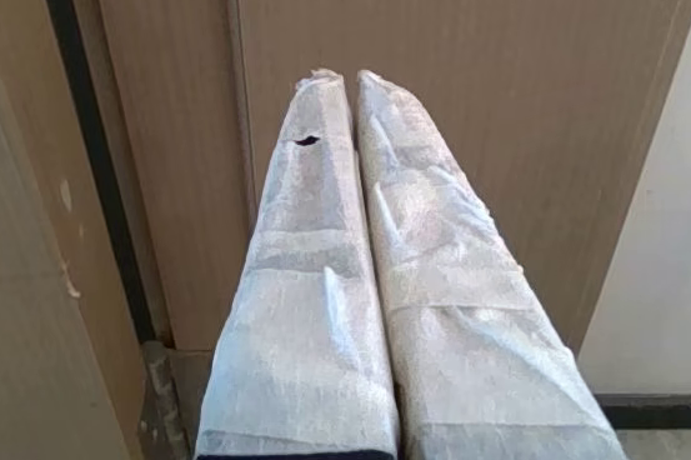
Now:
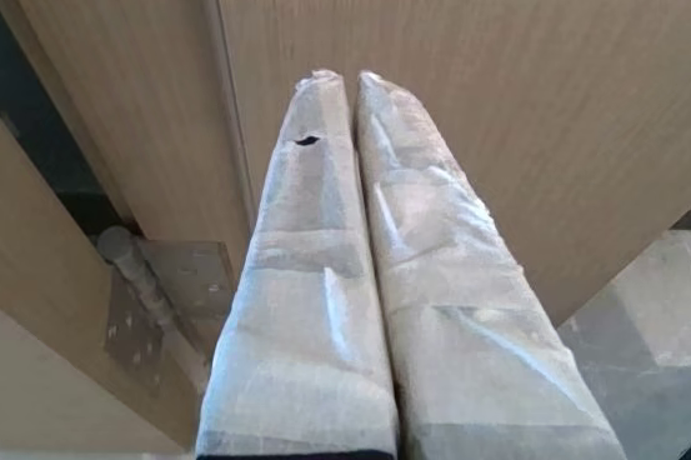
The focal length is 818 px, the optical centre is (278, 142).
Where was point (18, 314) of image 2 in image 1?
[91, 334]
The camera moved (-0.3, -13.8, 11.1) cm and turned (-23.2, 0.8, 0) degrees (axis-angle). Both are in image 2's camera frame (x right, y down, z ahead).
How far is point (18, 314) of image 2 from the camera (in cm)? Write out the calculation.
Same point in image 1: (91, 334)
Lens distortion: small
Corrected for the turn = (91, 334) rotated by (23.2, -0.8, 0) degrees = (81, -2)
Shift in y = -2 − 314 = -316 px
Pixels from centre = -2 − 142 = -144 px
Depth = (focal length × move down − pixels from centre × move ahead) ÷ shift = (818 × (-13.8) − (-144) × 11.1) ÷ (-316) = (-11288.4 − (-1598.4)) ÷ (-316) = -9690 ÷ (-316) = 30.7 cm
